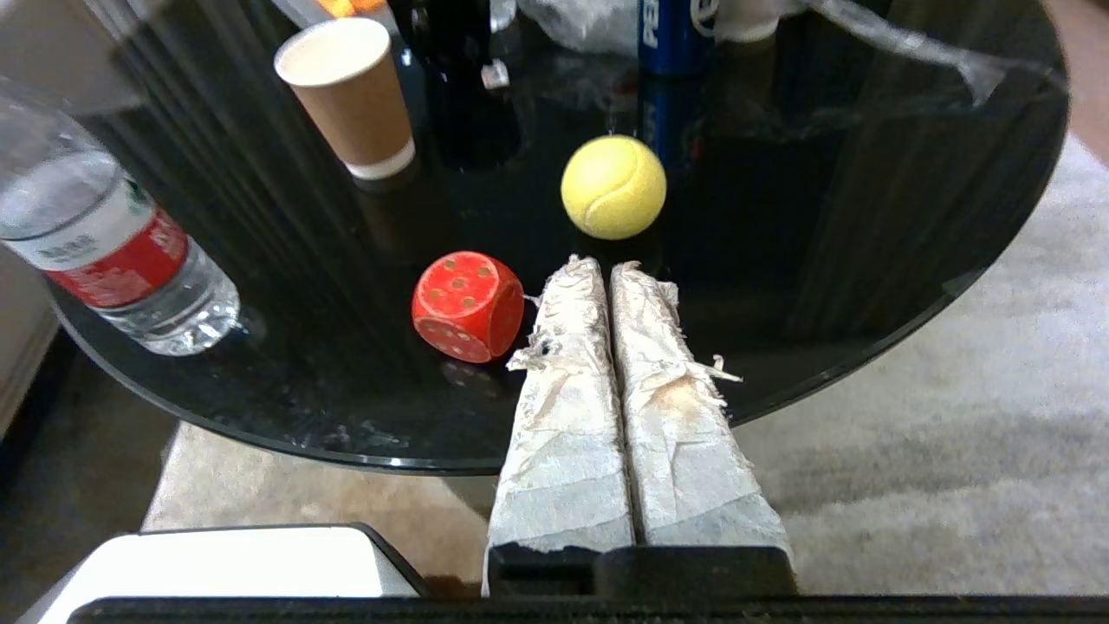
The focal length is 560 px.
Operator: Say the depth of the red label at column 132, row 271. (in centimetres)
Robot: about 30.0 cm
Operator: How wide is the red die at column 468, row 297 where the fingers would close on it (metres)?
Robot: about 0.062 m
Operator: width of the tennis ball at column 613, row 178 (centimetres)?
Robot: about 6.4 cm
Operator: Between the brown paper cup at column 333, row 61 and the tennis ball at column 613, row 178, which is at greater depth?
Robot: the brown paper cup
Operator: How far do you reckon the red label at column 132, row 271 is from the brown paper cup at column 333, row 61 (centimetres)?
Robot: about 19.0 cm
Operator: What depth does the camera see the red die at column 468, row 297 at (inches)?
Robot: about 11.8 in
